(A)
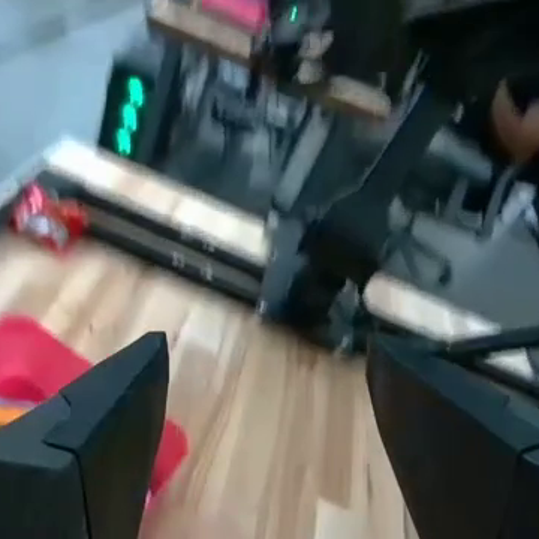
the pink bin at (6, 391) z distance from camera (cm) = 41.4
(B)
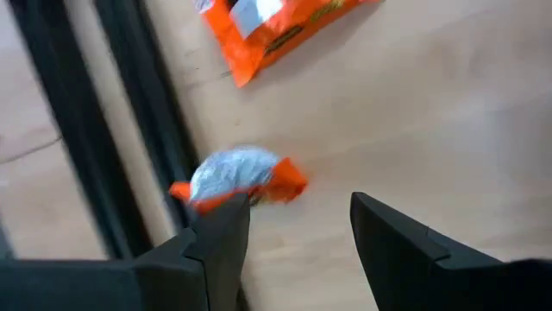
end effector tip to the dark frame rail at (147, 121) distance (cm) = 10.6
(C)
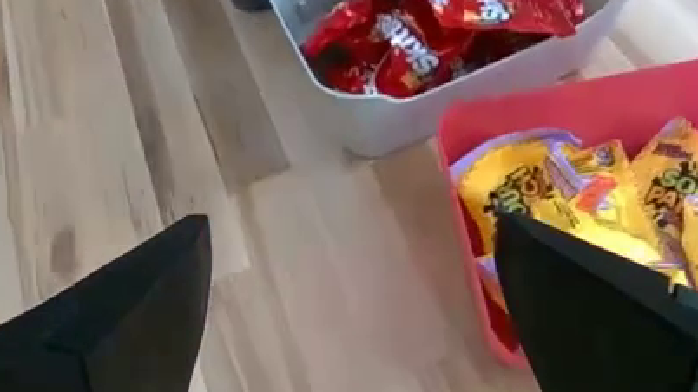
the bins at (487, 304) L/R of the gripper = right
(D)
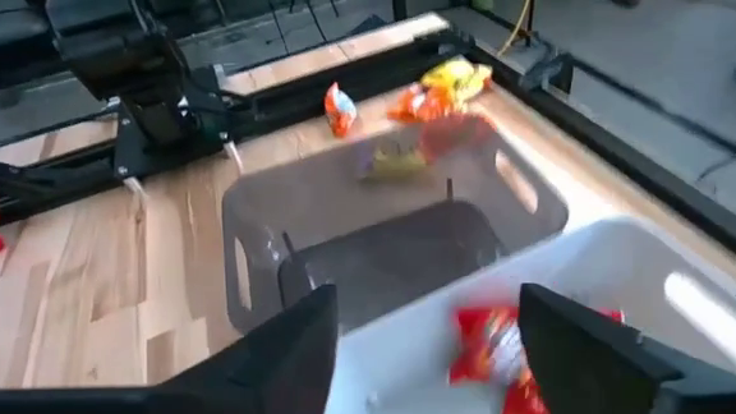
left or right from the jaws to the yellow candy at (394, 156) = left
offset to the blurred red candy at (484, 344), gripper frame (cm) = right: 3.8, down: 8.0 and forward: 9.2
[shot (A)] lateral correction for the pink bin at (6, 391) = left
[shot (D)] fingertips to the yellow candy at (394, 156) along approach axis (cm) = 27.8
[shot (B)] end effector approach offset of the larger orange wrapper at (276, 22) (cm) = 5.0
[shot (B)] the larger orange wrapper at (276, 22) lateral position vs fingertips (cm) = left: 1.1
